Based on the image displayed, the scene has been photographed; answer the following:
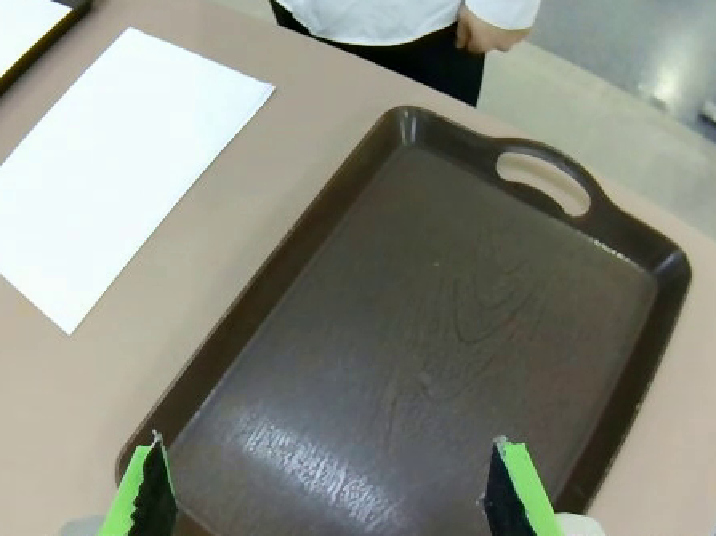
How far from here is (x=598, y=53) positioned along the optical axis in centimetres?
175.5

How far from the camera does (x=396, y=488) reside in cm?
37.6

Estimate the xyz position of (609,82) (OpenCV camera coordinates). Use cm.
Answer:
(82.3, -60.4, 170.1)

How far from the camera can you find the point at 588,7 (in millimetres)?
1846

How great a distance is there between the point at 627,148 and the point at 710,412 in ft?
4.60

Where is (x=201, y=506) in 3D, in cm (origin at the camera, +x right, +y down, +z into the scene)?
(-11.0, 16.9, 37.5)

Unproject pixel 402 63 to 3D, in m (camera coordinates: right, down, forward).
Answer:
(0.065, -0.287, 0.776)

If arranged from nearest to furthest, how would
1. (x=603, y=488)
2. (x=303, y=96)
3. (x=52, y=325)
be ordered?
(x=603, y=488)
(x=52, y=325)
(x=303, y=96)

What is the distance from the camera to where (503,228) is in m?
0.45

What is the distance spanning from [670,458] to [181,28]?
0.63m

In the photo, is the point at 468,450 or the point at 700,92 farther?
the point at 700,92

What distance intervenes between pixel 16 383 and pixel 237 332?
20.7cm

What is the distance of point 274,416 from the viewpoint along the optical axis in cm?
40.0

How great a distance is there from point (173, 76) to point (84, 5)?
0.614 ft

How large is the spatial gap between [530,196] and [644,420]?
20.1 centimetres

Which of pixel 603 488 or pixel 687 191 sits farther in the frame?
pixel 687 191

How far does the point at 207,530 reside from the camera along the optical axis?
14.43 inches

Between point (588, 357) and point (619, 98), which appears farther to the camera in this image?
point (619, 98)

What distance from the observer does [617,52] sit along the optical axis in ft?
5.77

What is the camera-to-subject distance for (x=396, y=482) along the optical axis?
1.240 ft

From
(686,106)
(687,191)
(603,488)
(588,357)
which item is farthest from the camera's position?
(686,106)

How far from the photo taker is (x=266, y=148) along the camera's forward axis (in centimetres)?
50.6

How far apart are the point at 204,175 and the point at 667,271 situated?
0.40m
